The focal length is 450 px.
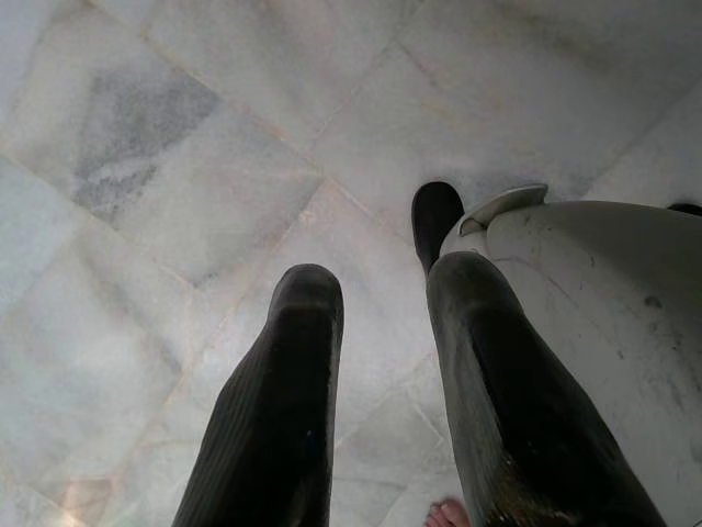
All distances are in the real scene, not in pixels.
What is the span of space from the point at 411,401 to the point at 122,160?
537mm

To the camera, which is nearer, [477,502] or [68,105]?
[477,502]

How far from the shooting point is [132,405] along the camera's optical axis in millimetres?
689

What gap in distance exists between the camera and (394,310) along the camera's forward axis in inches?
24.88

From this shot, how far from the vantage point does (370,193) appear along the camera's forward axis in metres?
0.61

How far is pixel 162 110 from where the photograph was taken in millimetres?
612

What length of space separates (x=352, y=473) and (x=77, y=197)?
1.888 ft

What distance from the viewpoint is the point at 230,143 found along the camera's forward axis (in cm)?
61.2

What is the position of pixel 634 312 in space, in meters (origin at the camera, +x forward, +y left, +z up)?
(0.120, -0.076, -0.013)

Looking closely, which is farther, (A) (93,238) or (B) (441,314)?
(A) (93,238)

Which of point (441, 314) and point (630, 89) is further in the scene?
point (630, 89)

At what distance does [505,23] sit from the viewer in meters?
0.57

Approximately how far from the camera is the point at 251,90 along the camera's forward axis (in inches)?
23.61

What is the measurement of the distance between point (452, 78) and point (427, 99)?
4.1cm

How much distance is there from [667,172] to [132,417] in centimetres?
84.2

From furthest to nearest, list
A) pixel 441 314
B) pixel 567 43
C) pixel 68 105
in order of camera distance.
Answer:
pixel 68 105 → pixel 567 43 → pixel 441 314

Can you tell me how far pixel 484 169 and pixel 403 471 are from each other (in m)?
0.45

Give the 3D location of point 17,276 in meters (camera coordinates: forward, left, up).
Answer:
(0.670, 0.509, -0.020)

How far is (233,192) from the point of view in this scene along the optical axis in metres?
0.62

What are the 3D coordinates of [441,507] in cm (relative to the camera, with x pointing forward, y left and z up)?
(66.5, -13.1, -36.6)

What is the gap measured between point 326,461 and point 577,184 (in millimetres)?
616

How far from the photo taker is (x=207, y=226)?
24.94 inches

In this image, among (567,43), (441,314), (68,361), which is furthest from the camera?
(68,361)
